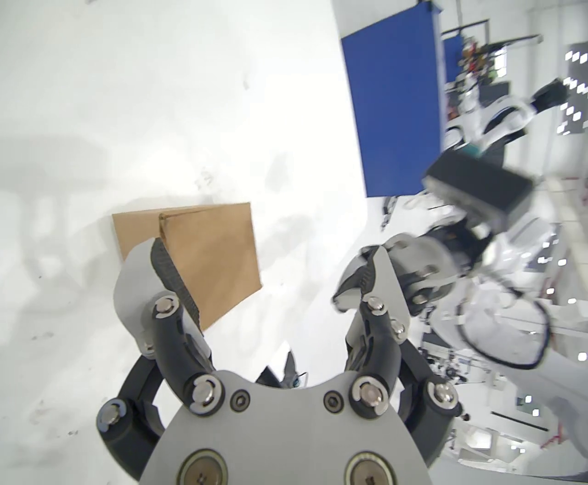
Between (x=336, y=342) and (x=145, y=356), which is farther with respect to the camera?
(x=336, y=342)

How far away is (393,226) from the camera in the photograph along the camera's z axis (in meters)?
3.444

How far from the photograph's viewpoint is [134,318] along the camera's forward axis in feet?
0.253

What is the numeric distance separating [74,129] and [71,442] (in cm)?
25.8

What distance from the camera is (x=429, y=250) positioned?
214 mm

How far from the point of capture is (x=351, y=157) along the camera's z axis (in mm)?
491

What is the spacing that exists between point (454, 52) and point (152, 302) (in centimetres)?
290.7

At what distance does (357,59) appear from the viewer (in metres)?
0.730

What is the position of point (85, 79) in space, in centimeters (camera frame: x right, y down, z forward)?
(-15.6, -13.1, 15.4)

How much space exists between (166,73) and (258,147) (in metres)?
0.124

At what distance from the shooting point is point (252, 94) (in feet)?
0.901

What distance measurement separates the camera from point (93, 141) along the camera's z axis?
0.540ft

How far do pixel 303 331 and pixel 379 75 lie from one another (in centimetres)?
164.9

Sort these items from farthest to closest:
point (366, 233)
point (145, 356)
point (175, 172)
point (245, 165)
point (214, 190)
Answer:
point (366, 233), point (245, 165), point (214, 190), point (175, 172), point (145, 356)

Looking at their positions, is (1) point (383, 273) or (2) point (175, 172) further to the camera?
(2) point (175, 172)

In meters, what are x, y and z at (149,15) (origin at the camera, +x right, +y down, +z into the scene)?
(-0.124, -0.211, 0.179)

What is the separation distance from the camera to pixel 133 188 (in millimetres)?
190

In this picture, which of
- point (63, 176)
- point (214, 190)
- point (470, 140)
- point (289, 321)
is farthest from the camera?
point (470, 140)

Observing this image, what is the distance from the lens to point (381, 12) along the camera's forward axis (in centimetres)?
189.5

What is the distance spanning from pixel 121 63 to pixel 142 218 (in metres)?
0.141

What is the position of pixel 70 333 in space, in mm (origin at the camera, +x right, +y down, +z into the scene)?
(-172, 68, 164)

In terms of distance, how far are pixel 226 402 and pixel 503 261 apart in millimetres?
298

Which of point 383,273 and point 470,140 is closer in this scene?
point 383,273
